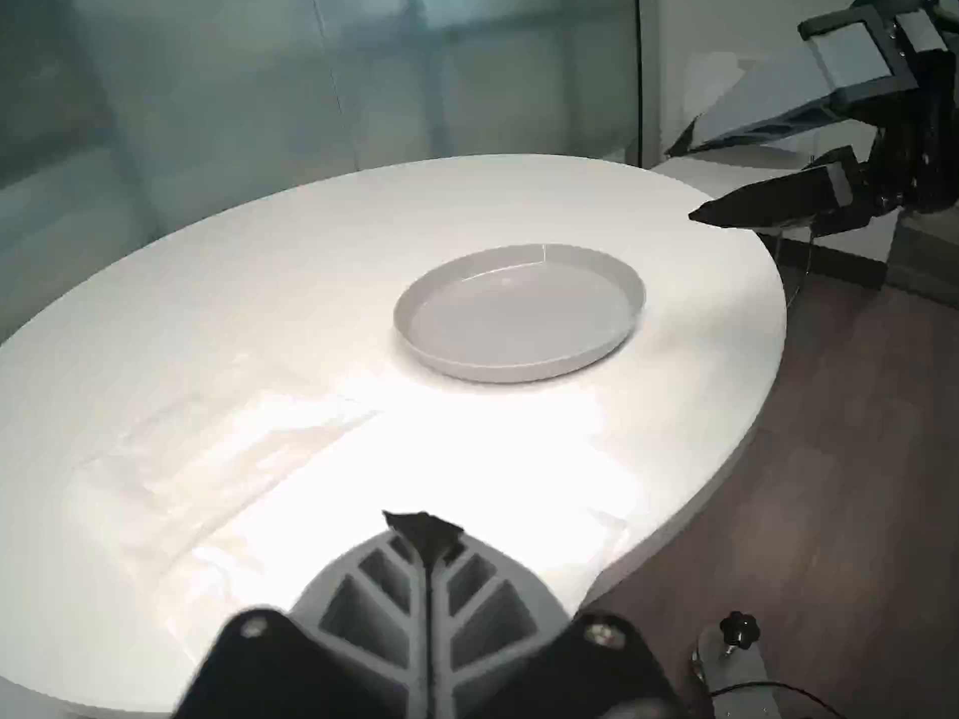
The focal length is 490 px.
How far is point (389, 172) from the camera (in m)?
0.837
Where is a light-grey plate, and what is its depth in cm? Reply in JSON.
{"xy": [511, 313], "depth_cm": 38.0}
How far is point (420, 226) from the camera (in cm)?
58.3
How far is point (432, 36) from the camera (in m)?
1.089
